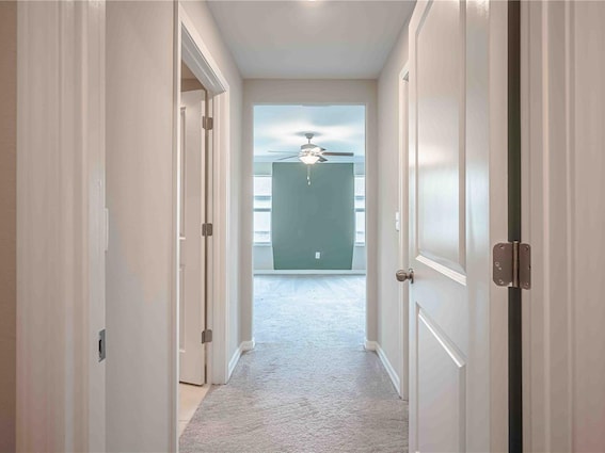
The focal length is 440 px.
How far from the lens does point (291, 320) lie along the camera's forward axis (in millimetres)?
4861

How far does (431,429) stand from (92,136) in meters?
1.23

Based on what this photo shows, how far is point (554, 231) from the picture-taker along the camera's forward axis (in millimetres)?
782

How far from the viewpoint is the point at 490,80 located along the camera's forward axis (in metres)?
0.87

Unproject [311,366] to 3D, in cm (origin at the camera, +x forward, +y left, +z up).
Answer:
(331, -7, -105)

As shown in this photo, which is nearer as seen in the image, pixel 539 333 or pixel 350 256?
pixel 539 333

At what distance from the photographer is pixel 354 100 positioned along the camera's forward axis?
374 centimetres

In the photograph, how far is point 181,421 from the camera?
2.42m

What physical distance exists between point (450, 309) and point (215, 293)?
7.02 feet

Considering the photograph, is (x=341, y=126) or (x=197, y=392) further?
(x=341, y=126)

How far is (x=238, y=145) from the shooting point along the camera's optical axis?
3547mm

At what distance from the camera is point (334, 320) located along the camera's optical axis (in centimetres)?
485

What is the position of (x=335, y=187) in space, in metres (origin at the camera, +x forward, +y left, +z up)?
(9.04, -0.68, 0.81)

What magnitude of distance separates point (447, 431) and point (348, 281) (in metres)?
6.81

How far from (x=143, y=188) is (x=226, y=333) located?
1.76 meters

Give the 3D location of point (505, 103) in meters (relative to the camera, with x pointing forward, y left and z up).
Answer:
(0.86, -0.40, 0.24)

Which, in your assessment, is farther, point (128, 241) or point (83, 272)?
point (128, 241)

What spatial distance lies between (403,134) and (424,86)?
1313 millimetres

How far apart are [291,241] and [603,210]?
8.45m

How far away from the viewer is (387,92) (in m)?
3.25

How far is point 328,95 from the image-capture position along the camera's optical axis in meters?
3.75

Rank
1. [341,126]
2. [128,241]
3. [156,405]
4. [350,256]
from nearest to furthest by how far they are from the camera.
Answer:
[128,241]
[156,405]
[341,126]
[350,256]

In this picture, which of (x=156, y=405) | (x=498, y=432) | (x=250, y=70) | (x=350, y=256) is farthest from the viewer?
(x=350, y=256)
